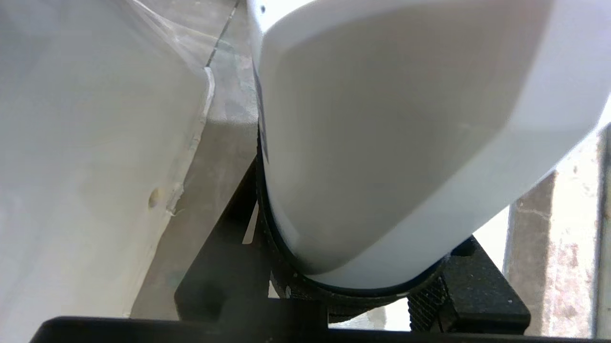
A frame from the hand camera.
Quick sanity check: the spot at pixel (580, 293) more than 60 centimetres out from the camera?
no
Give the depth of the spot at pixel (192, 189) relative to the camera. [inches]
10.7 inches
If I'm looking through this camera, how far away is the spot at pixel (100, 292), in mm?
218 millimetres
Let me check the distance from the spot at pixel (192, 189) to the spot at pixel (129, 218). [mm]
56 millimetres
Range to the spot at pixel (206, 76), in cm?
29.1 centimetres
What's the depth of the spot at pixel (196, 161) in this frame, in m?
0.277 metres
